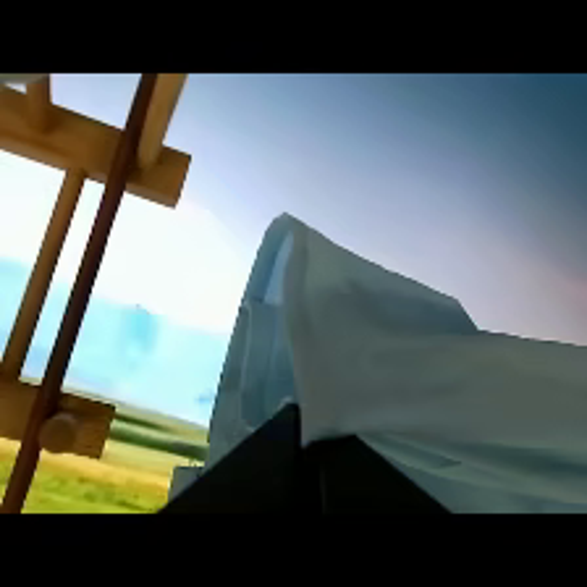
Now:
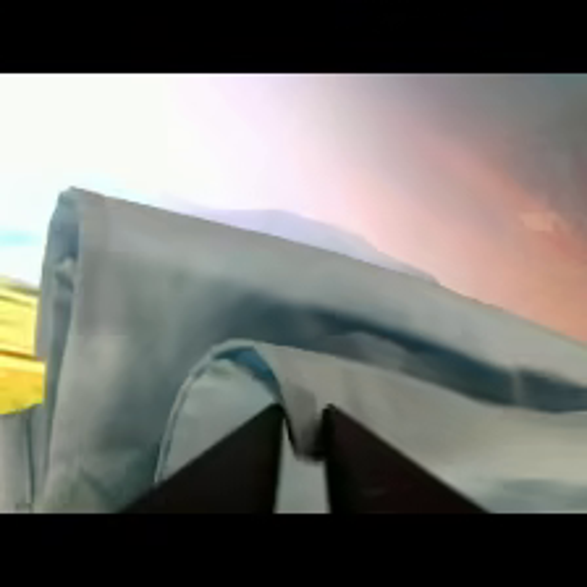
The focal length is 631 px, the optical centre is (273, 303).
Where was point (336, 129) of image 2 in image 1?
[480, 275]
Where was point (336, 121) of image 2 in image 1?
[479, 268]
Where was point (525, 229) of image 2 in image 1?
out of view
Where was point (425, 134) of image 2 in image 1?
[580, 270]
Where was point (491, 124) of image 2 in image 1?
out of view
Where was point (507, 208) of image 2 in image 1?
out of view
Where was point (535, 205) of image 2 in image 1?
out of view
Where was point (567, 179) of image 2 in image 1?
out of view
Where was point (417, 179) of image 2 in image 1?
[576, 312]
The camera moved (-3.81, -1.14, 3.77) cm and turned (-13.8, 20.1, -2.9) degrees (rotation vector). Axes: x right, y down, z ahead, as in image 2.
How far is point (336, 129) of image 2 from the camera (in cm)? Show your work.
Same point in image 1: (480, 275)
Lens distortion: small
With the camera's turn undone = (480, 275) rotated by (13.8, -20.1, 2.9) degrees = (259, 127)
Disparity in x = 259 - 336 = -77 px
Pixels from centre = 259 - 273 = -14 px
Depth = (focal length * move right - pixels from centre * move ahead) / disparity = (631 * (-3.81) - (-14) * 3.77) / (-77) = (-2404.11 - (-52.78)) / (-77) = -2351.33 / (-77) = 30.5 cm
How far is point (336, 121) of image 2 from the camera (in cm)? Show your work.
Same point in image 1: (479, 268)
Lens distortion: small
With the camera's turn undone = (479, 268) rotated by (13.8, -20.1, 2.9) degrees = (259, 120)
Disparity in x = 259 - 336 = -77 px
Pixels from centre = 259 - 273 = -14 px
Depth = (focal length * move right - pixels from centre * move ahead) / disparity = (631 * (-3.81) - (-14) * 3.77) / (-77) = (-2404.11 - (-52.78)) / (-77) = -2351.33 / (-77) = 30.5 cm
